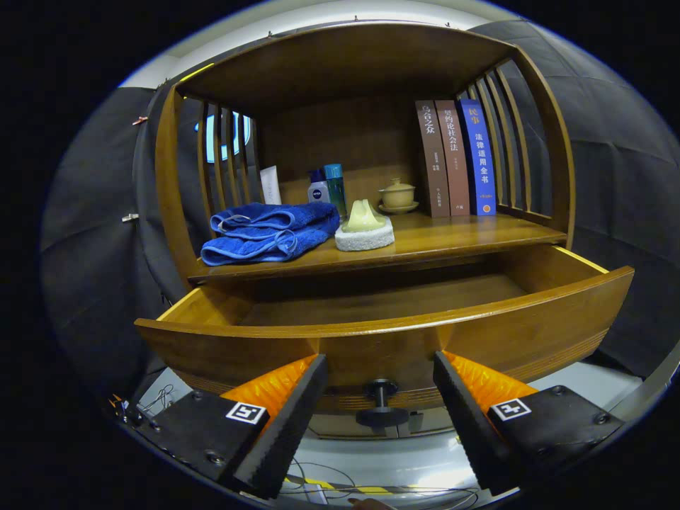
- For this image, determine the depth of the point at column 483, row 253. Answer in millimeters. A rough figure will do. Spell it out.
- Two hundred twenty millimetres.
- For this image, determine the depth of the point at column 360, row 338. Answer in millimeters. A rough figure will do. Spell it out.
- One hundred twenty-nine millimetres.
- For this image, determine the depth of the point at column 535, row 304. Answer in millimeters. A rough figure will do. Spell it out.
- One hundred eight millimetres.
